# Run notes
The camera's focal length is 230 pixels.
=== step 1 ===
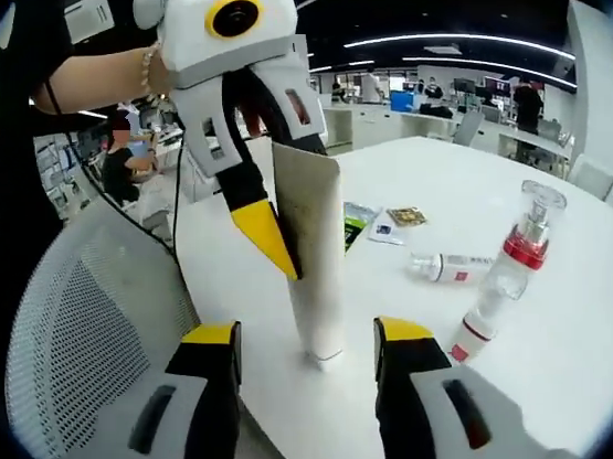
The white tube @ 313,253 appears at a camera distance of 116 millimeters.
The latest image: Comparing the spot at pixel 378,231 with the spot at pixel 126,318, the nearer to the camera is the spot at pixel 126,318.
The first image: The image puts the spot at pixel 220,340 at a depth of 88 millimeters.
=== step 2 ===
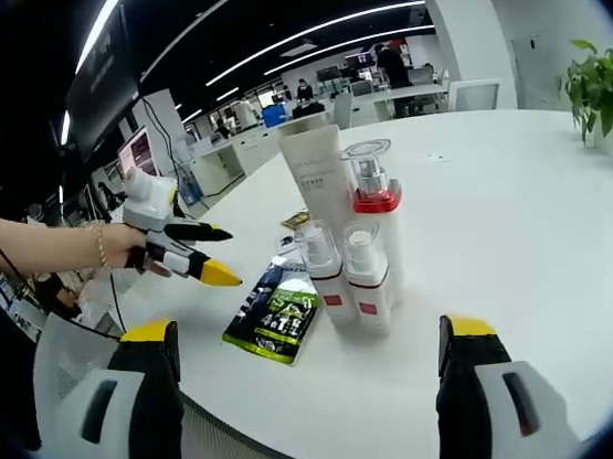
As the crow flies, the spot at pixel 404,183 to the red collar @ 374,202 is 315 millimeters.
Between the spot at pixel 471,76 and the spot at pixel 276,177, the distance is 2557 millimeters.
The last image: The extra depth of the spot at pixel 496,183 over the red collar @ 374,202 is 149 millimeters.
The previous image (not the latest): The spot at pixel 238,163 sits 116 millimeters from the camera.
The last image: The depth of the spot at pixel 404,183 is 442 millimeters.
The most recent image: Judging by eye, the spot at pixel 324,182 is 203 millimeters from the camera.
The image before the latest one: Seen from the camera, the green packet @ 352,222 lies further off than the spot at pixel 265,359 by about 198 millimeters.
